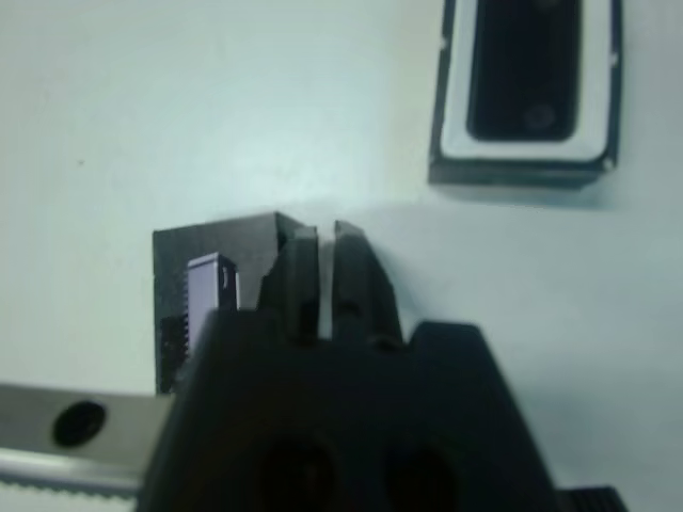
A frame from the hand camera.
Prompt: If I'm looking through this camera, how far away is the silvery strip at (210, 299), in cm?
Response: 11.0 cm

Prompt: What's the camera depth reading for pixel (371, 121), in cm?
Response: 12.3 cm

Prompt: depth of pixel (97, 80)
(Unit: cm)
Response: 18.0 cm

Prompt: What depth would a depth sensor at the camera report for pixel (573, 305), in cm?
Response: 9.8 cm

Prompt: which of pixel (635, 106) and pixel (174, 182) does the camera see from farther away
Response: pixel (174, 182)

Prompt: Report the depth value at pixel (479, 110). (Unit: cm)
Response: 9.3 cm

